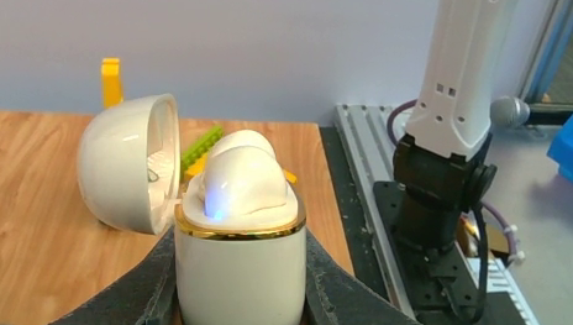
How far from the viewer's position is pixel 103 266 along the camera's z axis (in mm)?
522

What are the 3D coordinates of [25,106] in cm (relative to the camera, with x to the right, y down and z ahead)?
(-41.1, -8.7, 81.0)

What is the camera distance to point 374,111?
0.85 m

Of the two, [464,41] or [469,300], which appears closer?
[464,41]

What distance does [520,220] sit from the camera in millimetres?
658

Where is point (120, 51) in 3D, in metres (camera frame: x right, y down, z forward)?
(-0.247, -0.164, 0.774)

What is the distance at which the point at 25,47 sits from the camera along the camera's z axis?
75.8 centimetres

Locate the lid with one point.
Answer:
[129,164]

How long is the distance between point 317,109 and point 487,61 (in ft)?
1.44

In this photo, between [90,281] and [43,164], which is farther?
[43,164]

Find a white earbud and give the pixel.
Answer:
[242,173]

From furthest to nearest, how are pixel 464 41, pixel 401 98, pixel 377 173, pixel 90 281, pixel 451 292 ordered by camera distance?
pixel 401 98, pixel 377 173, pixel 451 292, pixel 90 281, pixel 464 41

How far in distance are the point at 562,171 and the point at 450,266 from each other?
0.930ft

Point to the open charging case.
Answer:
(240, 291)

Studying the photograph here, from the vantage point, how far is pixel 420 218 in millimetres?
564

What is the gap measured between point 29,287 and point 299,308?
0.48 m

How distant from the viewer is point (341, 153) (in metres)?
0.78

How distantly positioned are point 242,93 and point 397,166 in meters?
0.36

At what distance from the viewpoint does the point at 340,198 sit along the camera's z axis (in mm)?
688

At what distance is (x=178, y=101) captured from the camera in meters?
0.83
